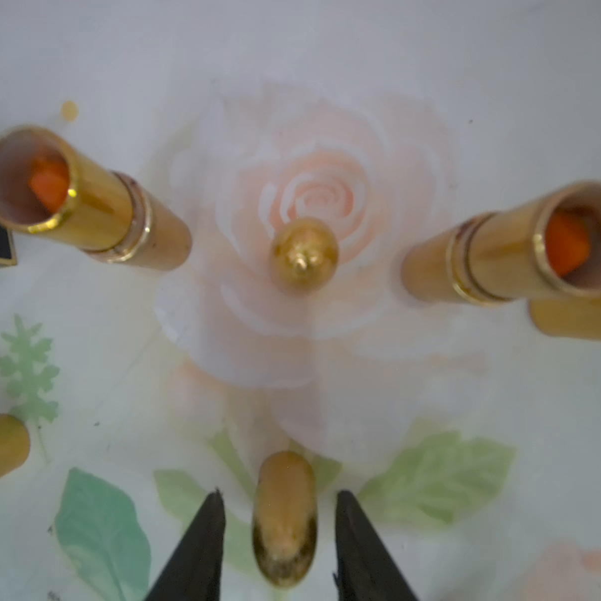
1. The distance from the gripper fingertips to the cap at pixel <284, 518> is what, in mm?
10 mm
